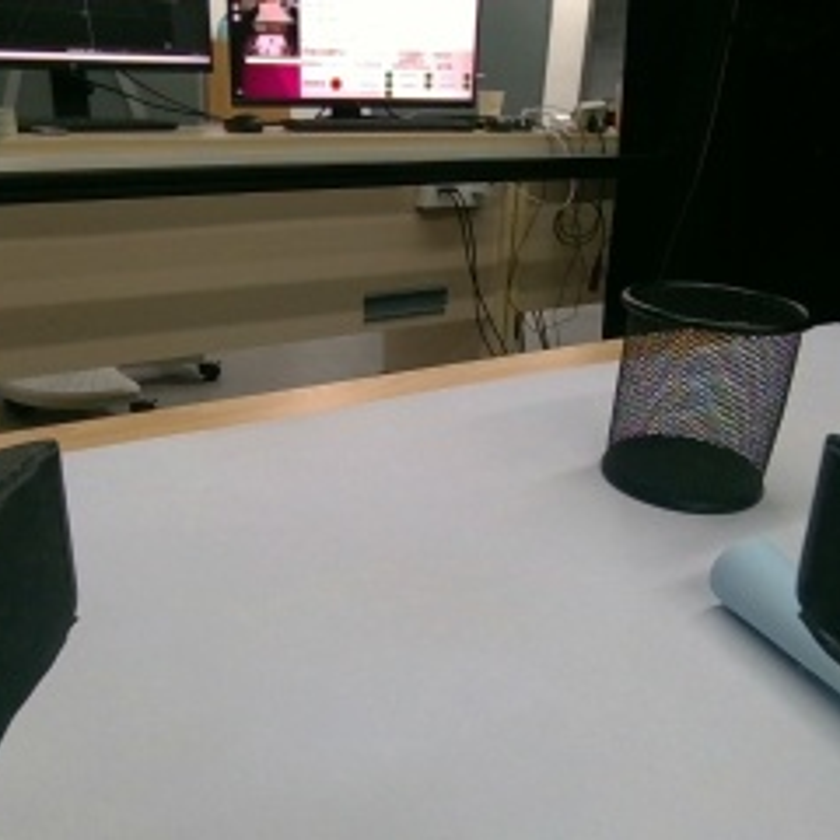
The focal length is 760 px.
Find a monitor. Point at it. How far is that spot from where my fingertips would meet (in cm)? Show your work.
Where the fingertips would meet: pixel (419, 470), depth ≈ 11.4 cm
Monitor: pixel (344, 57), depth ≈ 176.5 cm
Forward = object depth - fingertip depth = 176.5 - 11.4 = 165.1 cm
Right of the fingertips ≈ -3.3 cm
Down from the fingertips ≈ -85.3 cm
Total distance = sqrt(forward^2 + right^2 + down^2) = sqrt(165.1^2 + (-3.3)^2 + (-85.3)^2) = 185.9 cm
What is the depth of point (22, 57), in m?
1.56
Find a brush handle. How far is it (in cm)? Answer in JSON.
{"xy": [754, 575], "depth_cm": 28.9}
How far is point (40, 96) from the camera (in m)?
1.81
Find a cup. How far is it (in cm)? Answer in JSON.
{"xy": [712, 341], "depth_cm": 34.4}
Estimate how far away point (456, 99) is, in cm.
188.8
